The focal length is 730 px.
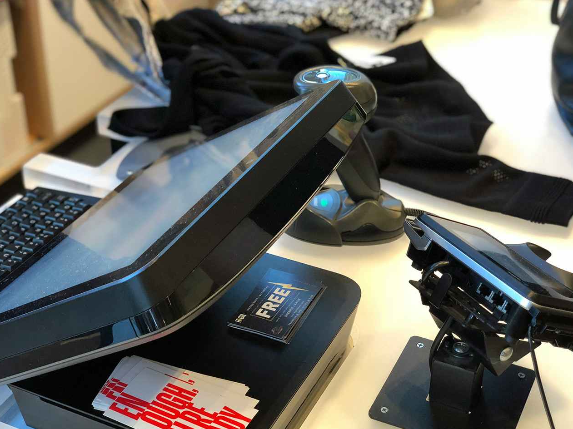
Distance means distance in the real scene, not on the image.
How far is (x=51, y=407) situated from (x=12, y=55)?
6.04 feet

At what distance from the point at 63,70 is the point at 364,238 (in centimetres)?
175

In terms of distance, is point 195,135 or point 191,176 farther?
point 195,135

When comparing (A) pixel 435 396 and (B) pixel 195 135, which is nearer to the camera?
(A) pixel 435 396

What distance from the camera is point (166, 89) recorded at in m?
1.20

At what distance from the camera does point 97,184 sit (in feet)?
3.36

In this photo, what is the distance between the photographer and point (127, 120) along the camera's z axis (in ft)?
3.75

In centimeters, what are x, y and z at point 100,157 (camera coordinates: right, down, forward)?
(-63, -19, 245)

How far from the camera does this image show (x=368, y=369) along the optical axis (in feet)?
2.38

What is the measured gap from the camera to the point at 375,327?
0.78m

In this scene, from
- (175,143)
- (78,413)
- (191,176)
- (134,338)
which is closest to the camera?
(134,338)

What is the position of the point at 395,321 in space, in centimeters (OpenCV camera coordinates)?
(12, 12, 79)

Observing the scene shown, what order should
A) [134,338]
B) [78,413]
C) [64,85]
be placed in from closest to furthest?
[134,338] → [78,413] → [64,85]

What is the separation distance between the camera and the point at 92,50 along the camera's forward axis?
48.9 inches

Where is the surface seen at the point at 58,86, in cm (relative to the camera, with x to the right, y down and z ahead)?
(-74, -42, 237)

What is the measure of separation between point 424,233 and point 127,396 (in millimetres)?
293

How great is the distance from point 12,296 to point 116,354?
0.12 m

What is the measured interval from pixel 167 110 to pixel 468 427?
2.19ft

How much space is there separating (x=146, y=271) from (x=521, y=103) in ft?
3.05

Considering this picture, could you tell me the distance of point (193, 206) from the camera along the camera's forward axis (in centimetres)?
57

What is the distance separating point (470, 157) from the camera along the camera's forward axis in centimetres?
105

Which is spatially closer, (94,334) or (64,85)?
(94,334)

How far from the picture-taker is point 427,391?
2.27 ft
